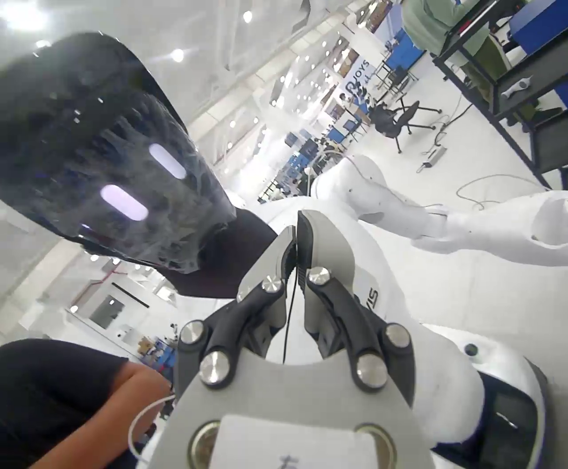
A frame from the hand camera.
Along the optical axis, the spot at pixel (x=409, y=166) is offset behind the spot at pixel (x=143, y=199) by 286.5 cm.
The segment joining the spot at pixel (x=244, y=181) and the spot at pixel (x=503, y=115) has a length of 502.2 cm.
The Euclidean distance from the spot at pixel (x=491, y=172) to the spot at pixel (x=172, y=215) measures 248.4 cm.
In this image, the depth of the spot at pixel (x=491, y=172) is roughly 174.2 cm.
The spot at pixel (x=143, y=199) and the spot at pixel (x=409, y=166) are 355.4 cm apart.
